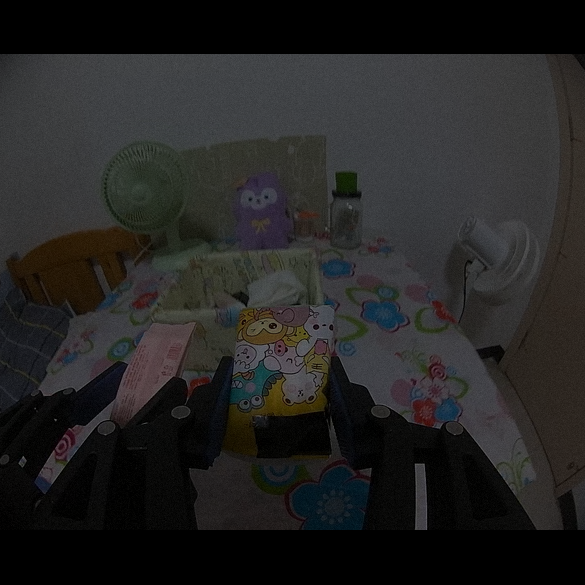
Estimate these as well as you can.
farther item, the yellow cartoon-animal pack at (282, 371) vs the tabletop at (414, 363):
The tabletop.
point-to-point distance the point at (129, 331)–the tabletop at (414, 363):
46.1 centimeters.
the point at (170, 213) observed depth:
50.0 centimeters.
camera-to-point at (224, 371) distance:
10.2 centimeters.
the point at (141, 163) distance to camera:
40.9 centimeters.
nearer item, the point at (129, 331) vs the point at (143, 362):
The point at (143, 362).
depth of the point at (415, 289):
45.4 centimeters.
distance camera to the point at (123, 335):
37.8 centimeters.
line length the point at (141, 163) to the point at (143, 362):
46.7 centimeters.
